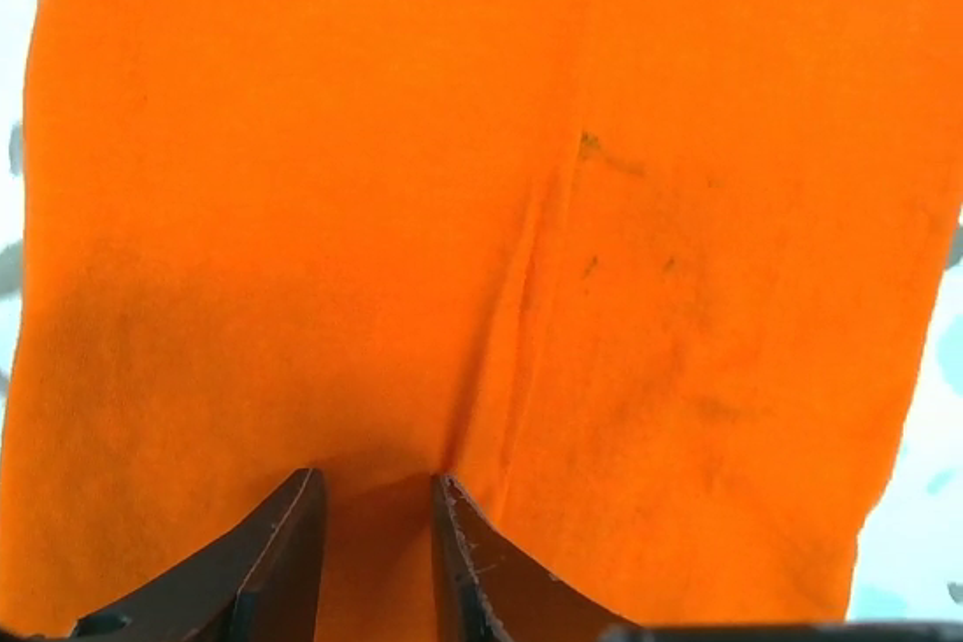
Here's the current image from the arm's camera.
Relative to my fingertips, how far to the side is the orange cloth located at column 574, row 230? Report lengths in millimetres.
Answer:
44 to the right
The orange cloth: still ahead of the fingertips after they advance 90 mm in the direction they face?
Answer:
No
